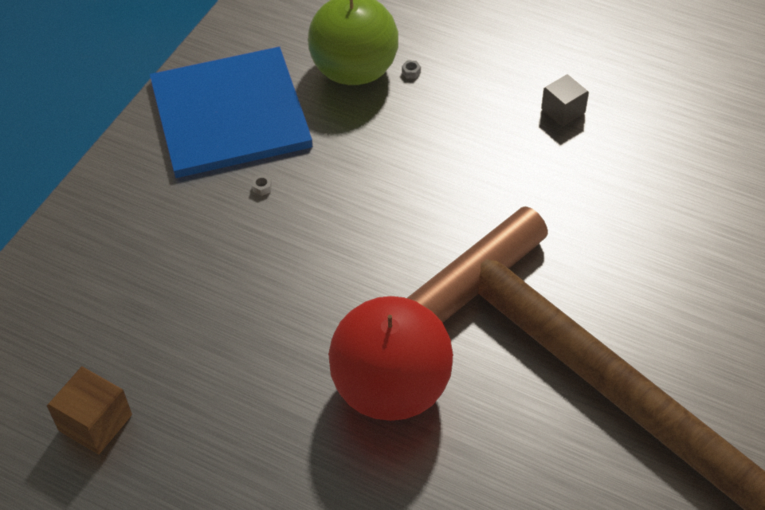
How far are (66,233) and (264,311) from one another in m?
0.156

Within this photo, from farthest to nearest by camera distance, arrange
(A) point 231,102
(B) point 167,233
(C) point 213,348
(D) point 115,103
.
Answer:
1. (D) point 115,103
2. (A) point 231,102
3. (B) point 167,233
4. (C) point 213,348

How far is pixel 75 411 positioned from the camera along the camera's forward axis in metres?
0.725

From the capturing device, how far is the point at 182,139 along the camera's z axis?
2.911ft

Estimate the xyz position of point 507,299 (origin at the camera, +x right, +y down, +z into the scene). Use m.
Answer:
(0.079, 0.028, 0.781)

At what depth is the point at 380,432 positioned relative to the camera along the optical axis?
2.458ft

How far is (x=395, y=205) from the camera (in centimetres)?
85.7

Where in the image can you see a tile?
(229, 111)

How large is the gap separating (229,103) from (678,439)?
0.408 m

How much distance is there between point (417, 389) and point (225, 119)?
29.1cm

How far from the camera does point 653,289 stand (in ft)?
2.657

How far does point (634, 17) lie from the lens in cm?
96.8

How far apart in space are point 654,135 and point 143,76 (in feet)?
4.105

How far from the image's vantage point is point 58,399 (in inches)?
28.73

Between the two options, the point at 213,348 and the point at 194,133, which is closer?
the point at 213,348

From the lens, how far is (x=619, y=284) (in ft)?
2.666

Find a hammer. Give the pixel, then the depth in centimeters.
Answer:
(586, 353), 75.2 centimeters

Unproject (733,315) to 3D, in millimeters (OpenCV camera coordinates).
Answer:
(228, 39, 797)

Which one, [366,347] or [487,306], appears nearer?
[366,347]
